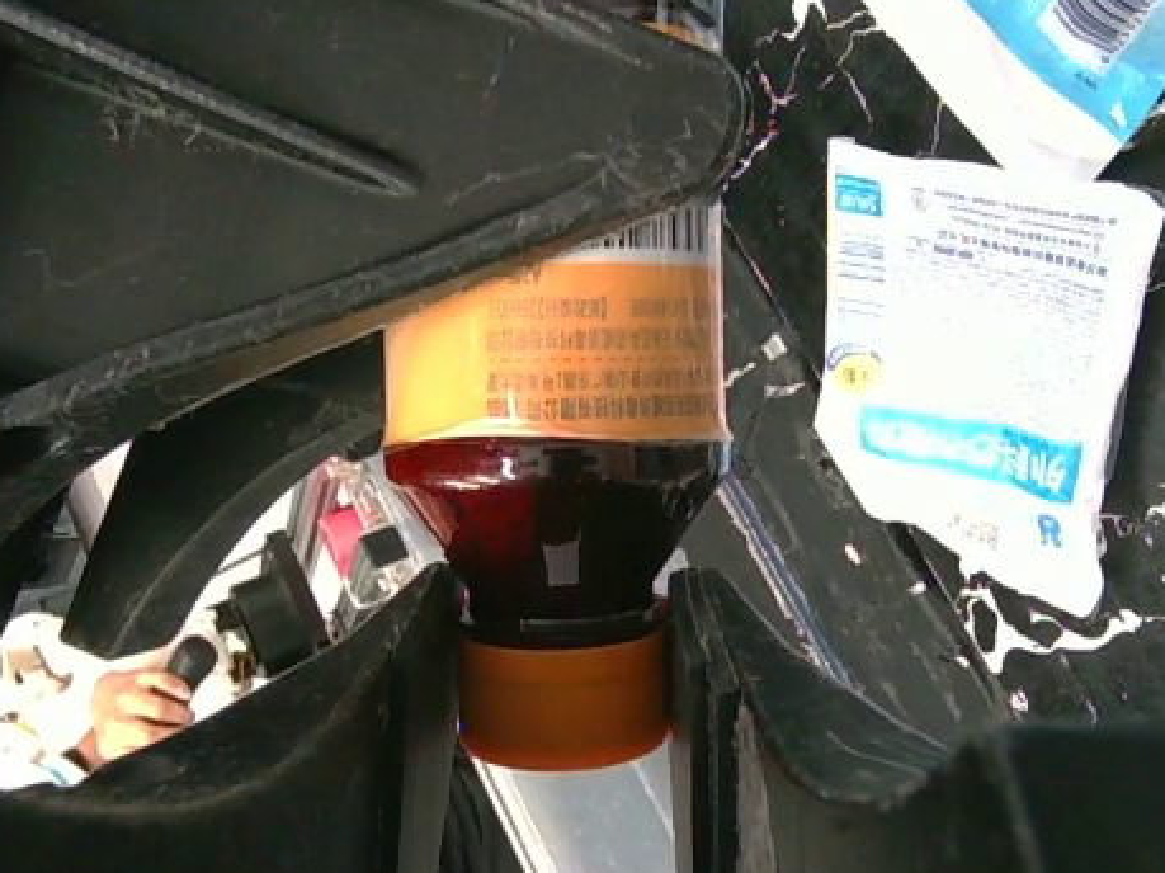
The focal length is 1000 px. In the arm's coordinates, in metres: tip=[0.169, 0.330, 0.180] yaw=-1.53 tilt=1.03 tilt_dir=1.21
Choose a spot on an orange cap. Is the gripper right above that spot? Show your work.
Orange cap: pixel (539, 711)
Spot straight below the gripper: (1121, 367)
Offset right in the picture ≈ 0.024 m (measured in the arm's xy plane; from this camera angle, the point appears left of the landing spot)
Offset up in the picture ≈ 0.003 m
Picture right, in the arm's axes = (cos(yaw), sin(yaw)) = (cos(-1.53), sin(-1.53)) = (0.041, -0.999)
Picture up, in the arm's axes = (-sin(yaw), cos(yaw)) = (0.999, 0.041)
Move = offset right * picture right + offset up * picture up = 0.024 * (0.041, -0.999) + 0.003 * (0.999, 0.041) = (0.004, -0.024) m
Target = tip + move = (0.169, 0.330) + (0.004, -0.024) = (0.173, 0.306) m
Distance to move = sqrt(0.004^2 + (-0.024)^2) = 0.024 m
Lined up (within 0.02 m)? 0.024 >= 0.02, so no
